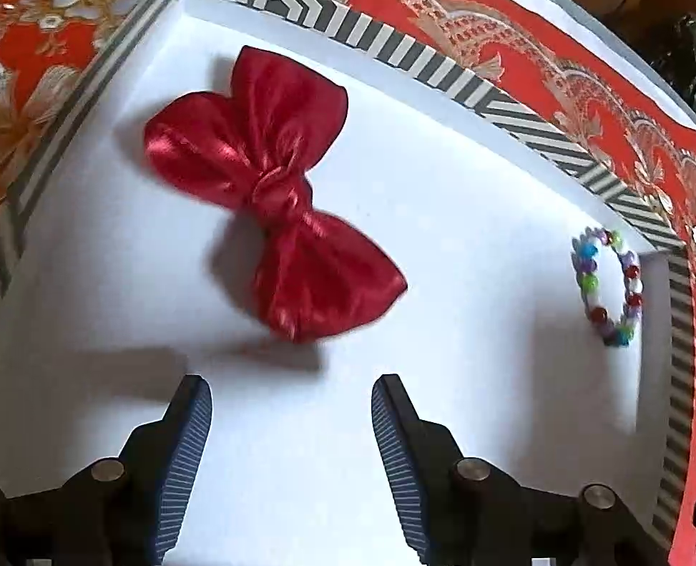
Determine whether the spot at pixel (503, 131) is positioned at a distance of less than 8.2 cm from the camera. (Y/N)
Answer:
N.
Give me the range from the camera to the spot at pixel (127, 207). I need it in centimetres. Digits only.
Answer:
13.6
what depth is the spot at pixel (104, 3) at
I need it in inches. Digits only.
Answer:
6.0
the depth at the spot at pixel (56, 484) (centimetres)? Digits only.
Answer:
10.4
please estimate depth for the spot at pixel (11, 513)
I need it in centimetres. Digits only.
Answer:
5.6
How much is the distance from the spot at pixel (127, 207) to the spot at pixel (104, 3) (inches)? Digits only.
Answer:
4.5
